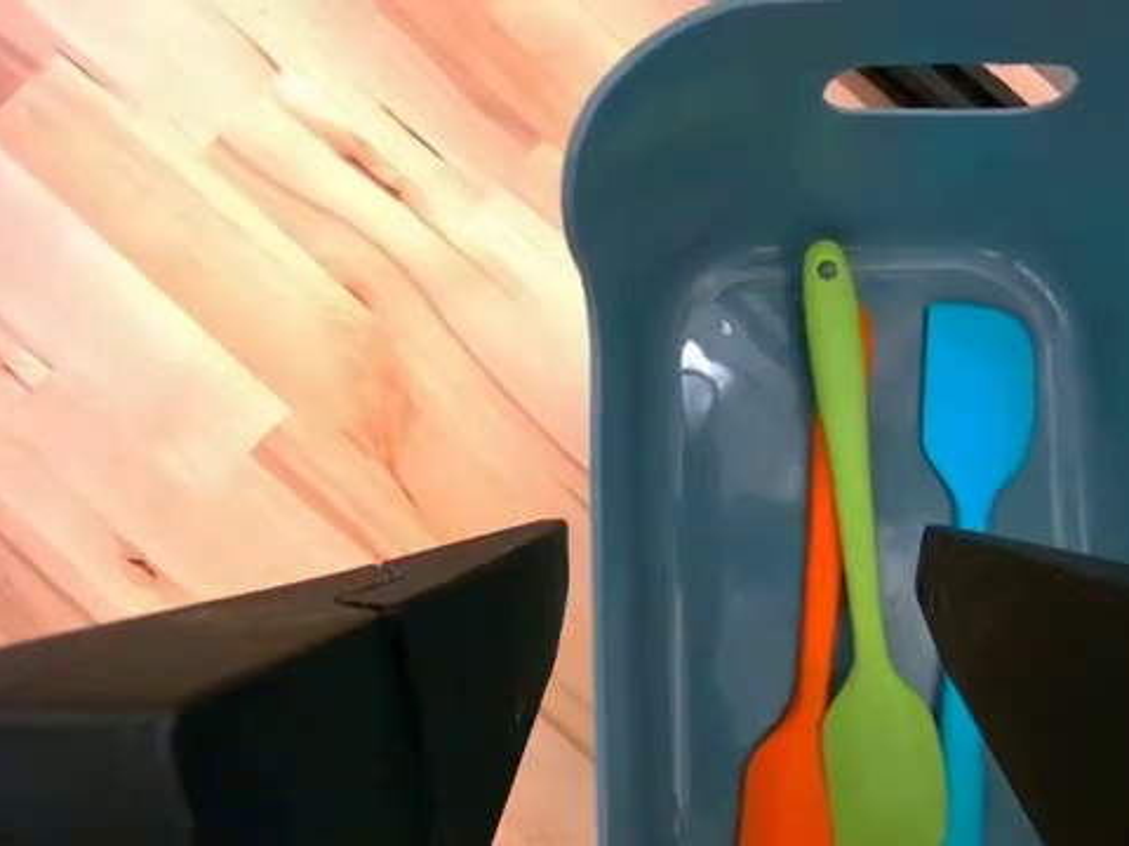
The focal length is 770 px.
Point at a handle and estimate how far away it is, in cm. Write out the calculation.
Pixel: (831, 309)
Edges: (822, 242), (878, 659)
Apparent span = sqrt((878 - 822)**2 + (659 - 242)**2) = 421 px
Physical span ~ 13.9 cm
Distance = focal length * physical span / apparent span = 770 * 13.9 / 421 = 25.4 cm
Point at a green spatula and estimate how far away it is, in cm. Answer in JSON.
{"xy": [885, 764], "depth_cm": 25.1}
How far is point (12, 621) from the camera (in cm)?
25.7
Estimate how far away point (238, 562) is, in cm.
26.0
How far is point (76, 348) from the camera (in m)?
0.26
